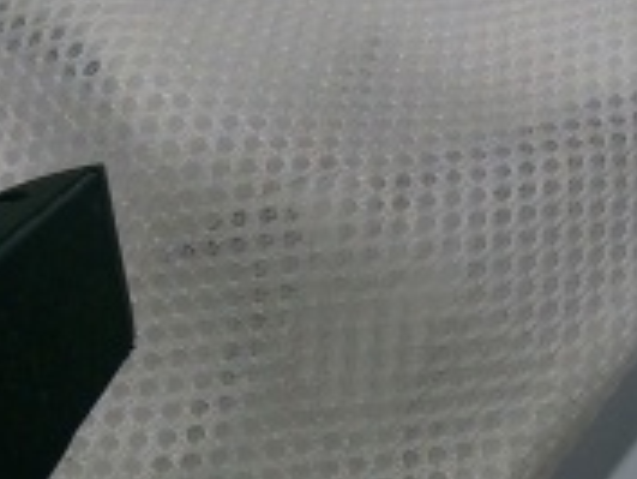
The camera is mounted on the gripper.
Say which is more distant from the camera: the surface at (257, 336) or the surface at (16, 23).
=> the surface at (16, 23)
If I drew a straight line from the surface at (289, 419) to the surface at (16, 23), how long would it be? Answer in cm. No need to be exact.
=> 9 cm
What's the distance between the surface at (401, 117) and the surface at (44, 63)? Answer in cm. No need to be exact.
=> 7 cm
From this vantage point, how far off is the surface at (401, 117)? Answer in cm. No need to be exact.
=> 15 cm
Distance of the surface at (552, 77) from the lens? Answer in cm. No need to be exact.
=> 14 cm
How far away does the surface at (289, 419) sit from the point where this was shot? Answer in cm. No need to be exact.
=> 13 cm
